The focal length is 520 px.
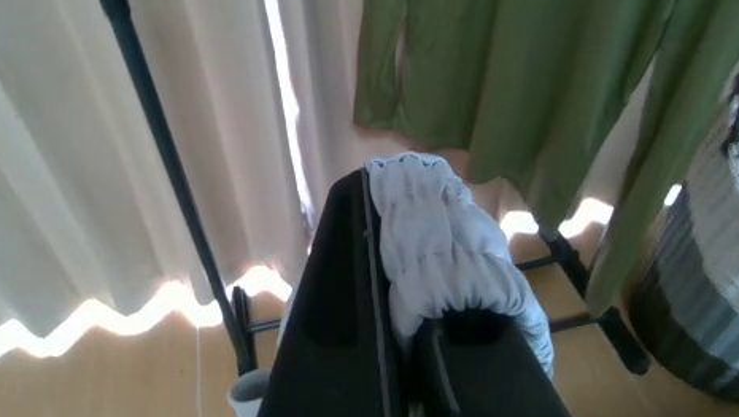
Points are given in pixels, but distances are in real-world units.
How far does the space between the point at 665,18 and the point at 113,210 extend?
0.885m

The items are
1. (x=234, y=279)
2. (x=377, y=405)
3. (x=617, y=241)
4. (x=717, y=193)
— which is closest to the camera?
(x=377, y=405)

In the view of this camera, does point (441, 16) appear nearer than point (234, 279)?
Yes

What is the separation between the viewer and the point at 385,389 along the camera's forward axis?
7.8 centimetres

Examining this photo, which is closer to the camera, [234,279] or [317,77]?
[317,77]

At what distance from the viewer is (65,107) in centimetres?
77.0

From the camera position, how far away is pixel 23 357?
1083 mm

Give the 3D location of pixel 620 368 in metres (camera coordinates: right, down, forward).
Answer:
(0.479, 0.306, 1.023)

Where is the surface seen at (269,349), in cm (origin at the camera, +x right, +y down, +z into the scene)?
(-21.2, 29.3, 108.2)

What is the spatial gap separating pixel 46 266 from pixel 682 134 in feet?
3.644

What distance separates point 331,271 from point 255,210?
3.187 feet

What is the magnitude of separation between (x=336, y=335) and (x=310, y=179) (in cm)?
89.6

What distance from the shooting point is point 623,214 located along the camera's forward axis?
2.177 ft

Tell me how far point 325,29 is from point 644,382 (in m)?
0.864

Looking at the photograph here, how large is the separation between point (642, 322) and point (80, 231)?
106.7cm

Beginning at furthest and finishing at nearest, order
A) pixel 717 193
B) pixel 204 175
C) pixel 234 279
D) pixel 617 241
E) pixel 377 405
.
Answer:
pixel 234 279 → pixel 204 175 → pixel 717 193 → pixel 617 241 → pixel 377 405

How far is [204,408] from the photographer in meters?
0.999

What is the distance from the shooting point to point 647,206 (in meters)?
0.640

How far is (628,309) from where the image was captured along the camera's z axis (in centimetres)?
109.5

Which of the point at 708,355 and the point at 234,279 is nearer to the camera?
the point at 708,355

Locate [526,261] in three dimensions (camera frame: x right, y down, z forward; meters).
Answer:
(0.351, 0.118, 1.196)

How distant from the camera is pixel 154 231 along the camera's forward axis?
1028 millimetres

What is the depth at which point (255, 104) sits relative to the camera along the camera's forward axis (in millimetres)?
833
